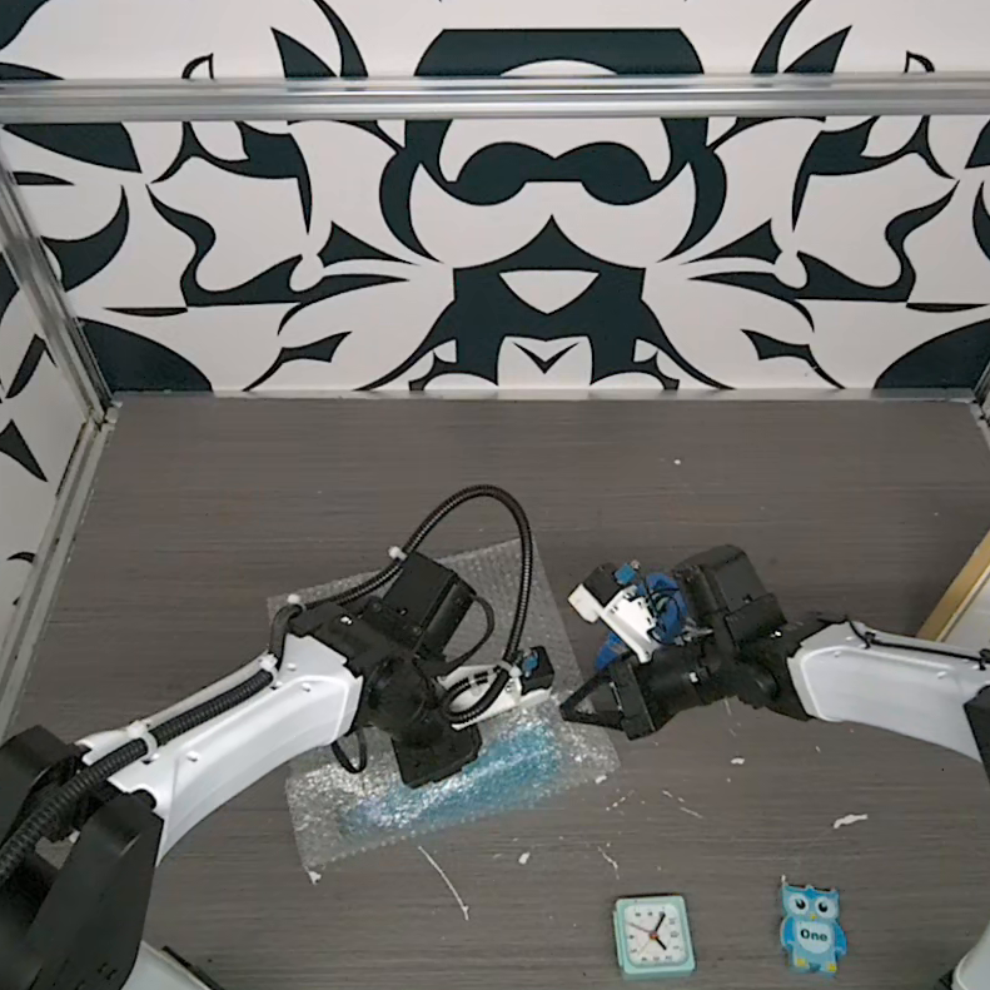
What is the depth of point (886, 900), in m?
0.842
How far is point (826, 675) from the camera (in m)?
0.668
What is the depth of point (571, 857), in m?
0.867
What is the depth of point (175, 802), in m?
0.467
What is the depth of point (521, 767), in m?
0.863
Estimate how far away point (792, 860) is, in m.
0.864
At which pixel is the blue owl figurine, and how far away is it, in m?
(812, 931), 0.811 m
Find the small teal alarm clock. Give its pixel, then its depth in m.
(652, 928), 0.806 m
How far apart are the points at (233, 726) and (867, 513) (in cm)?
83.6
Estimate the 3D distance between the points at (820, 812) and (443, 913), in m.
0.362
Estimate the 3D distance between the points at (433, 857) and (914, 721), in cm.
46.2
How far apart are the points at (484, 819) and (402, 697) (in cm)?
25.6
